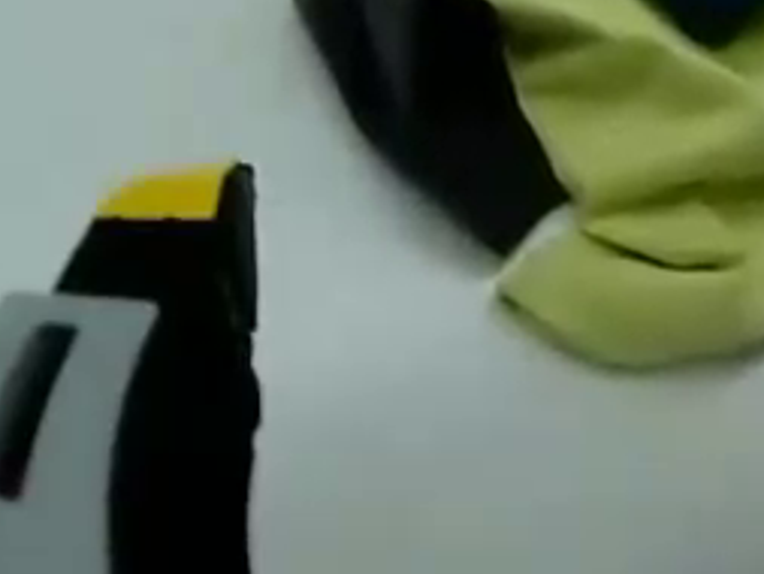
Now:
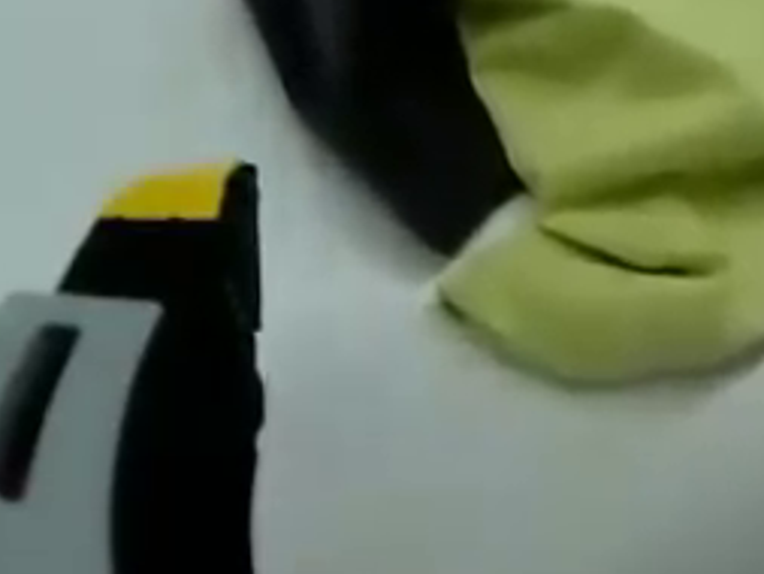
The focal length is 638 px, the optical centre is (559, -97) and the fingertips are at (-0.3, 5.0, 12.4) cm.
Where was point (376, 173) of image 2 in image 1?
[437, 186]
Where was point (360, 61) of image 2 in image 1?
[419, 89]
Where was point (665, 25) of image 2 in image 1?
[689, 52]
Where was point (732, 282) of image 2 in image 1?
[755, 277]
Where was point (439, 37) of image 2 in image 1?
[489, 66]
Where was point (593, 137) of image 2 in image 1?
[628, 151]
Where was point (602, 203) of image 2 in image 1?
[637, 209]
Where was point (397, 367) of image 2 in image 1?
[454, 357]
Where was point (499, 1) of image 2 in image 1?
[539, 33]
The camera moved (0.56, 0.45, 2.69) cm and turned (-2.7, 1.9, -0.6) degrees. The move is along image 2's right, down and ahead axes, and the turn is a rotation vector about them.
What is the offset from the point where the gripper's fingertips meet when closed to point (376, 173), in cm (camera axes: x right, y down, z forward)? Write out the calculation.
Same point in image 1: (437, 186)
Lens distortion: too large to triangulate
Depth ~ 17.9 cm
Right of the camera ~ -5.7 cm
Down from the camera ~ 8.4 cm
Offset = (right, down, depth) - fingertips = (-5.7, 8.4, 17.9) - (-0.3, 5.0, 12.4) = (-5.4, 3.4, 5.5) cm
Between the fingers? no
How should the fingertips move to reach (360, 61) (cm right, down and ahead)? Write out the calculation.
Same point in image 1: (419, 89)
Lens distortion: too large to triangulate
Depth ~ 18.7 cm
Right of the camera ~ -6.2 cm
Down from the camera ~ 4.9 cm
Offset = (right, down, depth) - fingertips = (-6.2, 4.9, 18.7) - (-0.3, 5.0, 12.4) = (-5.9, -0.1, 6.3) cm
Between the fingers? no
